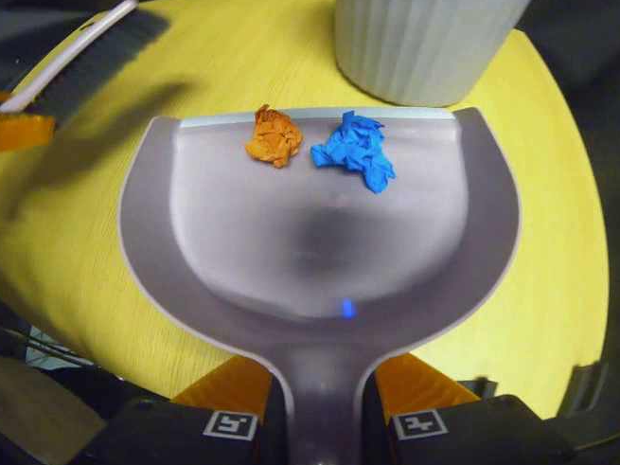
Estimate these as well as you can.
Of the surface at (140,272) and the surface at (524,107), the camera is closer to the surface at (140,272).
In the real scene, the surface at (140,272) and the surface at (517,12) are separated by 0.32 m, point to point.
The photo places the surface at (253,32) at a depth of 0.36 m.
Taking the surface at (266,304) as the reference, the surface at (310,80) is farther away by 0.16 m.
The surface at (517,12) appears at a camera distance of 0.13 m.
